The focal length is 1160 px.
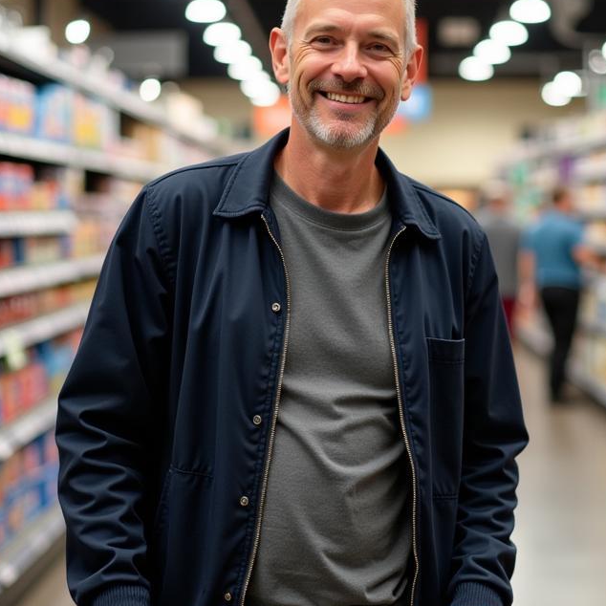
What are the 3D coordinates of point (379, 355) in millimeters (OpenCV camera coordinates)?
(119, 80, 1785)

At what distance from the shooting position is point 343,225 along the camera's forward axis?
6.01ft

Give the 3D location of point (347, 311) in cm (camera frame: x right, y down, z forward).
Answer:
(7, 1, 179)

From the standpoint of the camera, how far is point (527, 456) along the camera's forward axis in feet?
26.8

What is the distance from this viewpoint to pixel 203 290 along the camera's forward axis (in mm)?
1780

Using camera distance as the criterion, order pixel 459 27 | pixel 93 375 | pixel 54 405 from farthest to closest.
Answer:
pixel 459 27, pixel 54 405, pixel 93 375

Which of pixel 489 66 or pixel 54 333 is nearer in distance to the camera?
pixel 54 333

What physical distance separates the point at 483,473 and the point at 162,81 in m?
23.5

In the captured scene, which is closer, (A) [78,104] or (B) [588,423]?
(A) [78,104]

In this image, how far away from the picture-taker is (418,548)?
179 cm

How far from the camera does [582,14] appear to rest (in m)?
17.6

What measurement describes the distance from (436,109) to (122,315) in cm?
2387

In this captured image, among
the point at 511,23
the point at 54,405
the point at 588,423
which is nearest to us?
the point at 54,405

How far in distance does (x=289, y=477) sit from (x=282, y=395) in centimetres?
12

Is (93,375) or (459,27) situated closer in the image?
(93,375)

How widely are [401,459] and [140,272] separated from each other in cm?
50

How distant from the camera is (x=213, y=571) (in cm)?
171

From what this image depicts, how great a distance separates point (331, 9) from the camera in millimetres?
1749

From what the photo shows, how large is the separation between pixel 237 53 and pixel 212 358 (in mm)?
15319

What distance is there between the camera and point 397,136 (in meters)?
25.3

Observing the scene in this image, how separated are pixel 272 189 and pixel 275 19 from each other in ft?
60.9

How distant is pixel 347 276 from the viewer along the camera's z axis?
1.81m

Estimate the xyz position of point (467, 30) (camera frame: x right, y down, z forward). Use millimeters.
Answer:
(3003, -4970, 21052)
